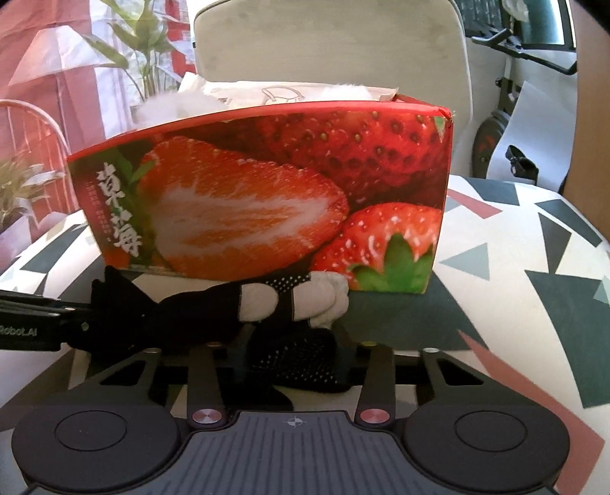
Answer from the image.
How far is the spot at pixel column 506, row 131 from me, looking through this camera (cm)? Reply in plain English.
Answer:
Somewhere near 84.5 centimeters.
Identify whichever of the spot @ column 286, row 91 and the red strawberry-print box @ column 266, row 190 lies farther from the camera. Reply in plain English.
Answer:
The spot @ column 286, row 91 is farther.
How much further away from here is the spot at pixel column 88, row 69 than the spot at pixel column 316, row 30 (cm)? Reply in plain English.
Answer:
It's 11.7 centimeters farther away.
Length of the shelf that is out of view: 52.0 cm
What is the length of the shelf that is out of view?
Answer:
52.0 cm
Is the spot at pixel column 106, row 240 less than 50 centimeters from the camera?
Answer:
Yes
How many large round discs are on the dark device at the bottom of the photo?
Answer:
There are two large round discs.
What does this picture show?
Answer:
A dark gripper and a black-and-white glove are in front of a box printed with strawberries, on a table covered in a geometric pattern.
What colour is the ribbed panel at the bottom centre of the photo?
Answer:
Dark grey
